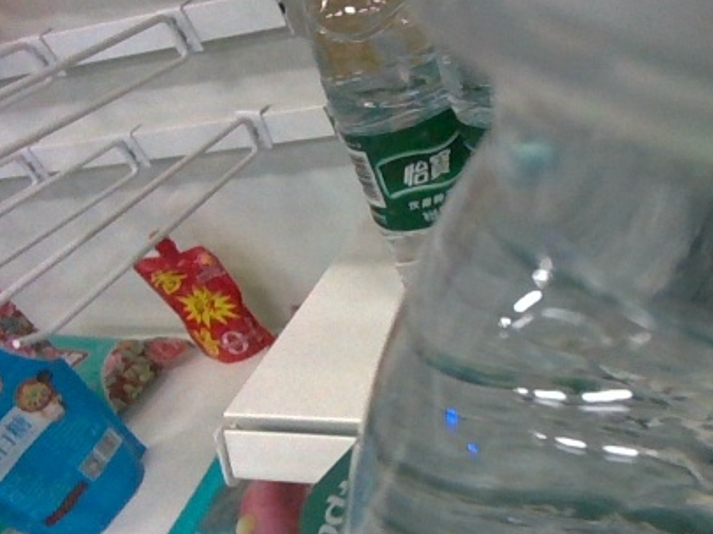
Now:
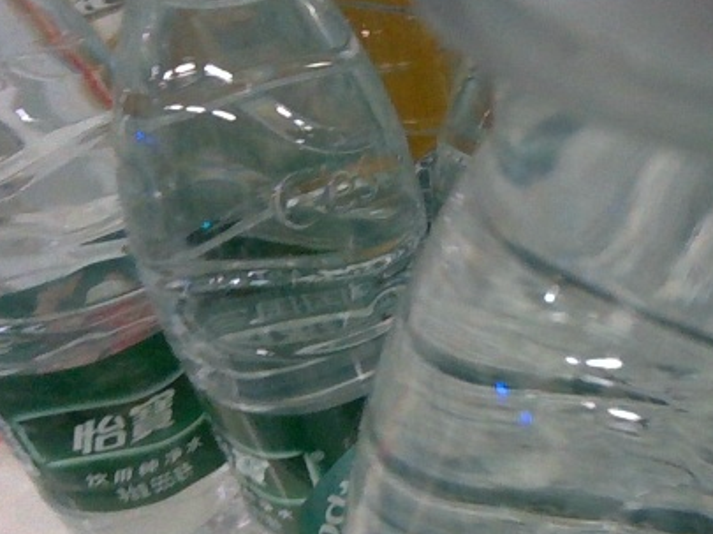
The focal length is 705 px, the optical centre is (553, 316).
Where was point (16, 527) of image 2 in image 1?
[355, 292]
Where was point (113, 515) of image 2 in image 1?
[420, 235]
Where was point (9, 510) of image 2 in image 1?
[349, 285]
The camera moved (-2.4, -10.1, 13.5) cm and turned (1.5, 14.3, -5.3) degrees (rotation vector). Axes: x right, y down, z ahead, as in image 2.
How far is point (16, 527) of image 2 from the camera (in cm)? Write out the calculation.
In image 1: (355, 292)
Lens distortion: small
Corrected for the turn = (355, 292) rotated by (-1.5, -14.3, 5.3) degrees = (149, 280)
Parallax in y = 280 − 527 = -247 px
Pixels from centre = 280 − 316 = -36 px
Depth = (focal length × move down − pixels from centre × move ahead) ÷ parallax = (705 × (-10.1) − (-36) × 13.5) ÷ (-247) = (-7120.5 − (-486)) ÷ (-247) = -6634.5 ÷ (-247) = 26.9 cm
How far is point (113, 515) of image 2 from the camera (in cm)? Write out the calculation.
In image 1: (420, 235)
Lens distortion: small
Corrected for the turn = (420, 235) rotated by (-1.5, -14.3, 5.3) degrees = (234, 226)
Parallax in y = 226 − 515 = -289 px
Pixels from centre = 226 − 316 = -90 px
Depth = (focal length × move down − pixels from centre × move ahead) ÷ parallax = (705 × (-10.1) − (-90) × 13.5) ÷ (-289) = (-7120.5 − (-1215)) ÷ (-289) = -5905.5 ÷ (-289) = 20.4 cm
